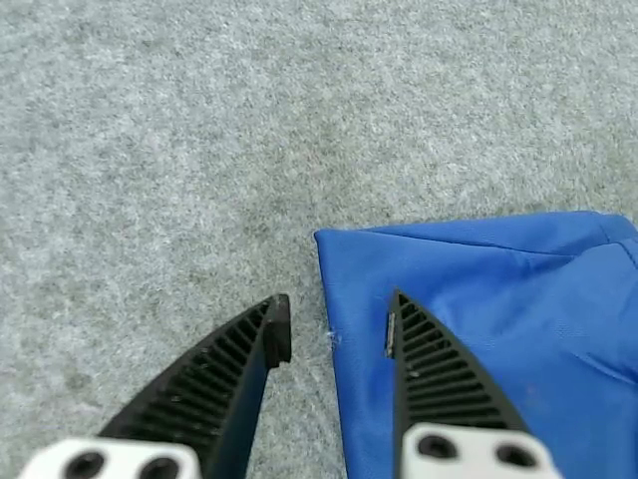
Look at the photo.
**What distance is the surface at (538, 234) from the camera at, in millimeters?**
221 millimeters, roughly.

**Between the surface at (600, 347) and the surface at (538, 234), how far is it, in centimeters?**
My estimate is 5.8 centimeters.

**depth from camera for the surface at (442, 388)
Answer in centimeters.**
I'd say 9.2 centimeters.

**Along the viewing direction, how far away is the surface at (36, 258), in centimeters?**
Depth: 19.5 centimeters.

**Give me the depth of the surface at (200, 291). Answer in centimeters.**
I'd say 20.5 centimeters.

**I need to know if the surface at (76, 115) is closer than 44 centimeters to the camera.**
yes

